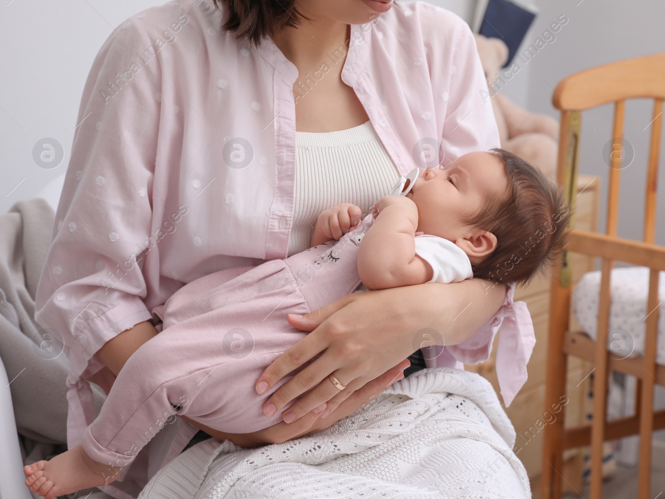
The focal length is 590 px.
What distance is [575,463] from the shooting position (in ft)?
6.96

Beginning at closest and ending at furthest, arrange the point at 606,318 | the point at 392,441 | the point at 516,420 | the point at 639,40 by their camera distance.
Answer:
the point at 392,441 < the point at 606,318 < the point at 516,420 < the point at 639,40

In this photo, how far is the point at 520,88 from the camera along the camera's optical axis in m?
2.81

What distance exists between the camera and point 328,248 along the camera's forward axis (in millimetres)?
897

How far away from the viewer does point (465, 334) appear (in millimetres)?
926

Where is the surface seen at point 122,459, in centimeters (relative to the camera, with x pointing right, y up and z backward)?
(-28, -28, -80)

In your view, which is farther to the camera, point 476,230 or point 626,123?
point 626,123

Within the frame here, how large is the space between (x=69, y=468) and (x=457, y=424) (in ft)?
1.78

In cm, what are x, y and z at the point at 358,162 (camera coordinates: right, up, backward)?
(4, 14, -96)

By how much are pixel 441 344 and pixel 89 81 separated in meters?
0.69

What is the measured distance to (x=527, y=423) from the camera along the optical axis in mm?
2033

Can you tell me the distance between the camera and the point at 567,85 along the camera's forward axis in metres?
1.61

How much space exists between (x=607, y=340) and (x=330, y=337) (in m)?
1.08

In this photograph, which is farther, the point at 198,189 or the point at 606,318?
the point at 606,318

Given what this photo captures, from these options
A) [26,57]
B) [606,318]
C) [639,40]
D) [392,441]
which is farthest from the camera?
[639,40]

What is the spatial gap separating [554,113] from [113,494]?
8.24 ft

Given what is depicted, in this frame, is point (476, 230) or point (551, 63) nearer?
point (476, 230)

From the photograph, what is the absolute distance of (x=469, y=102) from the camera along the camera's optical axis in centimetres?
107

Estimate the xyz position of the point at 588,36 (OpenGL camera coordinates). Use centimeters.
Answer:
(108, 90, -250)

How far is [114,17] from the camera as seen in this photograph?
1441mm

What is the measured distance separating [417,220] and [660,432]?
206cm

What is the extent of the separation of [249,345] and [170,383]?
0.11 m

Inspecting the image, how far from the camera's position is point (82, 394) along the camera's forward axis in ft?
3.12
